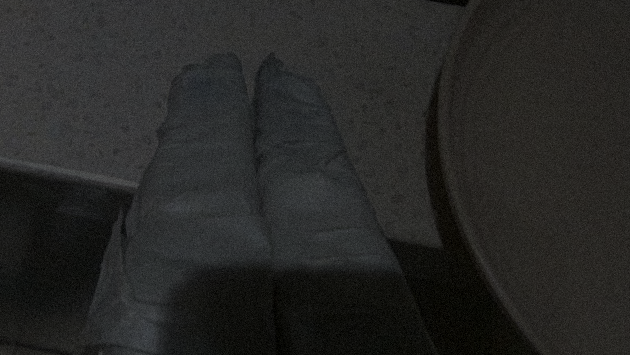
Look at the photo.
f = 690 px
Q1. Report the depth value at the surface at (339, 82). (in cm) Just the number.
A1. 26.5

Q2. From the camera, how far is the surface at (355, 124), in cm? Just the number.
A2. 25.9

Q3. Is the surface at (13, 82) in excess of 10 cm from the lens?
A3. yep

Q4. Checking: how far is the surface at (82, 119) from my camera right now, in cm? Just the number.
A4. 23.8

